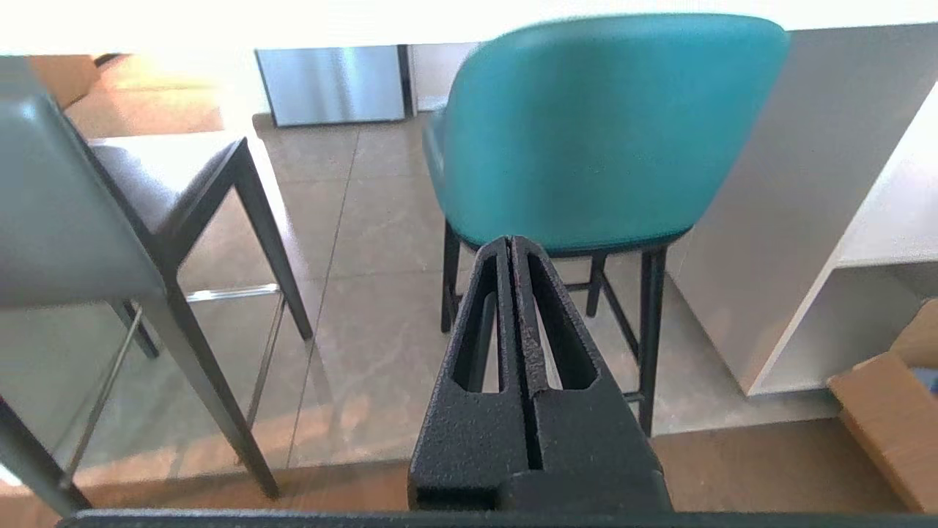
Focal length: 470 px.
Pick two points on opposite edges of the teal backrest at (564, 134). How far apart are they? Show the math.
Physical span ≈ 35.6 cm
Opposite edges: (442, 140), (751, 126)
Span in pixels = √((751 − 442)² + (140 − 126)²) = 309 px
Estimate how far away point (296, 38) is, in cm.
47.7
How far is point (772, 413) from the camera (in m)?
1.073
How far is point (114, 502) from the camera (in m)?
0.937
